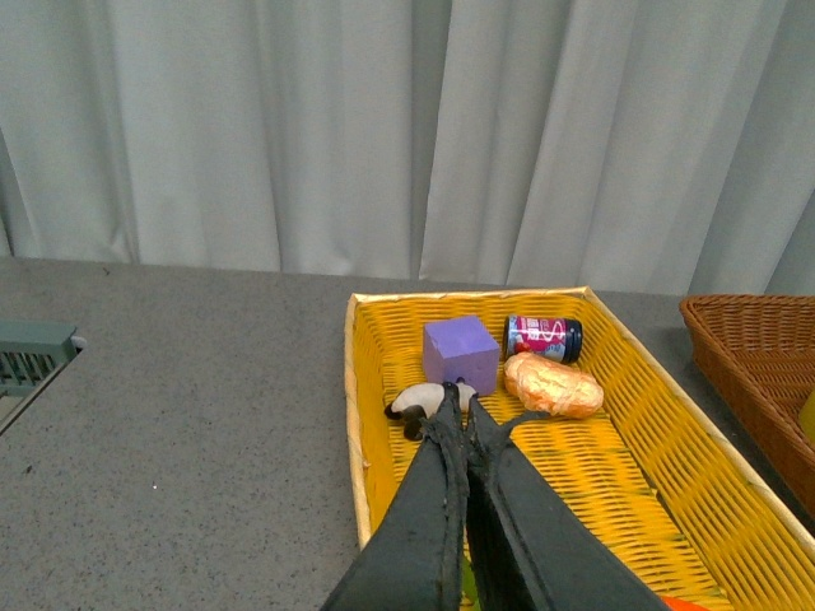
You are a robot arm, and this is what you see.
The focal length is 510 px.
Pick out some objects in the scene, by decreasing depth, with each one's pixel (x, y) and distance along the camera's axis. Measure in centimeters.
brown wicker basket: [758, 353], 59.4 cm
green object: [29, 351], 57.0 cm
yellow object: [806, 416], 48.2 cm
purple cube: [452, 349], 47.3 cm
bread roll: [540, 383], 46.1 cm
white and black toy: [418, 401], 44.4 cm
yellow basket: [650, 475], 43.2 cm

